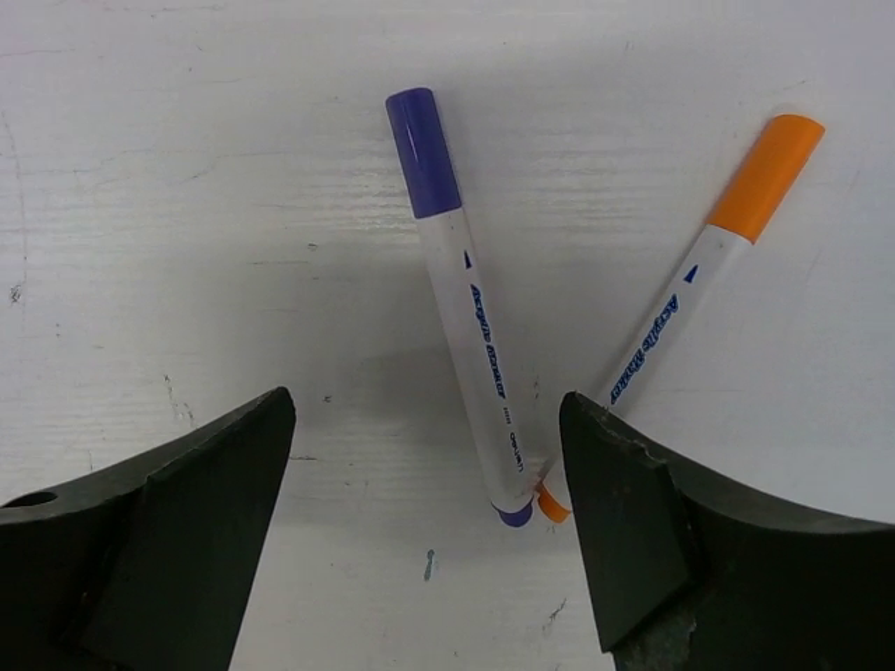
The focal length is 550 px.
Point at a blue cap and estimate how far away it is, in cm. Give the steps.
Pixel: (411, 108)
Endpoints: (407, 91), (439, 213)
Apparent size = sqrt((439 - 407)^2 + (213 - 91)^2) = 126 px
Physical size ≈ 3.0 cm
Depth = focal length * physical size / apparent size = 550 * 3.0 / 126 = 13.1 cm
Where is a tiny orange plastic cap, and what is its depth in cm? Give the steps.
Pixel: (775, 161)
Endpoints: (744, 161), (788, 189)
Apparent size = sqrt((788 - 744)^2 + (189 - 161)^2) = 52 px
Physical size ≈ 1.2 cm
Depth = focal length * physical size / apparent size = 550 * 1.2 / 52 = 12.7 cm
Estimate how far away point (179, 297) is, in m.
0.16
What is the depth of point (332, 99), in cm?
14.0
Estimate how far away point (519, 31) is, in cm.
13.3
